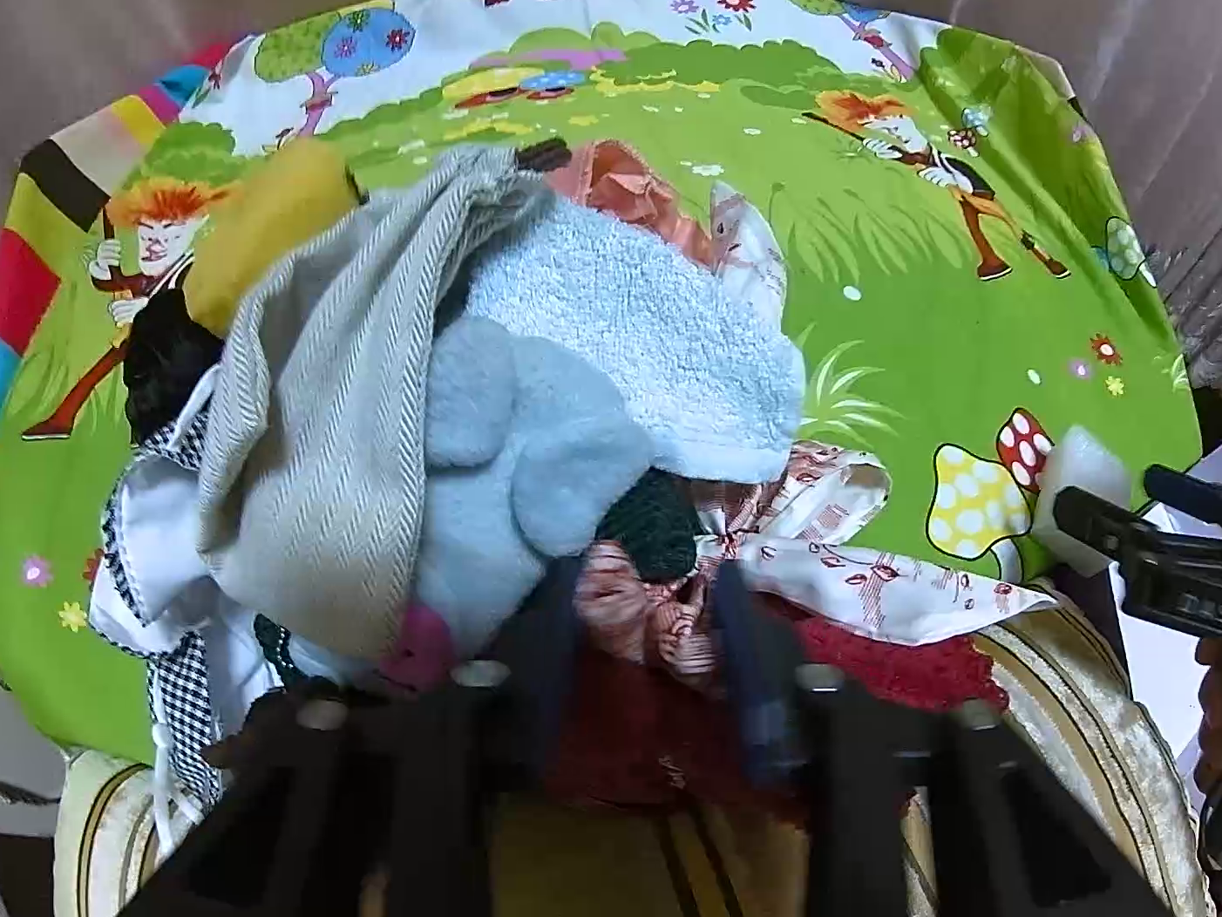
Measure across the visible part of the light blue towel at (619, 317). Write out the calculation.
Physical size ≈ 10.1 cm
Endpoints: (518, 238), (787, 449)
Size in the image = sqrt((787 - 518)^2 + (449 - 238)^2) = 342 px
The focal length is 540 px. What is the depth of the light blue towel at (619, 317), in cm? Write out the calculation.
Depth = focal length * physical size / size in the image = 540 * 10.1 / 342 = 15.9 cm
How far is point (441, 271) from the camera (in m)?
0.108
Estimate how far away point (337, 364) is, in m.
0.100
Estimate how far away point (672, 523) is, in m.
0.139
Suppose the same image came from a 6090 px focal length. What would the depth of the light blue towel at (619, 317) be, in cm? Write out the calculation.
Depth = focal length * physical size / size in the image = 6090 * 10.1 / 342 = 179.9 cm
